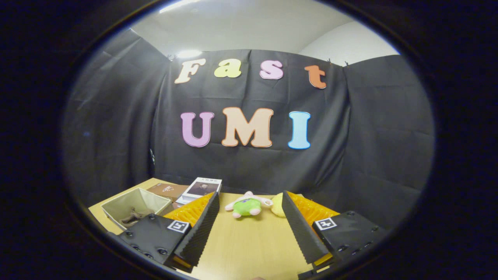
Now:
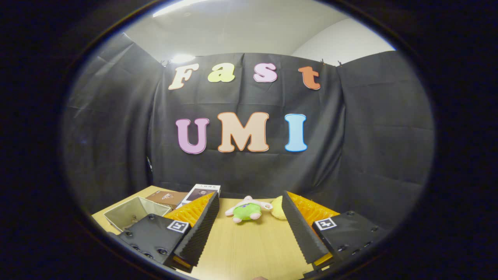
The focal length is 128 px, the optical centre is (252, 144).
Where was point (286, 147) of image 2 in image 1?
[289, 144]
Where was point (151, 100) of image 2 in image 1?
[157, 93]
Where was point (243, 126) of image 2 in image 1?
[248, 121]
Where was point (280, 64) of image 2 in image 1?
[286, 62]
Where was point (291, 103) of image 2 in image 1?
[296, 101]
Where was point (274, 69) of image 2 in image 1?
[280, 66]
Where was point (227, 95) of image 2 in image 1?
[233, 91]
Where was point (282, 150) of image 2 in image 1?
[285, 146]
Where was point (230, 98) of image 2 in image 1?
[236, 93]
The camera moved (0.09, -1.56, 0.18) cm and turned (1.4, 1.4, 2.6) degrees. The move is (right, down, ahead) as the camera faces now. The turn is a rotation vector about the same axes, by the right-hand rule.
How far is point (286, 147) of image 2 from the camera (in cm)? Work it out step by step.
Match in image 1: (289, 144)
Lens distortion: small
With the camera's turn undone = (289, 144) rotated by (-1.4, -1.4, -2.6) degrees = (286, 146)
Parallax in y = 146 - 147 = -1 px, too small to triangulate
Depth by eye ≈ 92.1 cm
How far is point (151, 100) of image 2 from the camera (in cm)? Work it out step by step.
Match in image 1: (157, 93)
Lens distortion: too large to triangulate
Depth by eye ≈ 82.5 cm
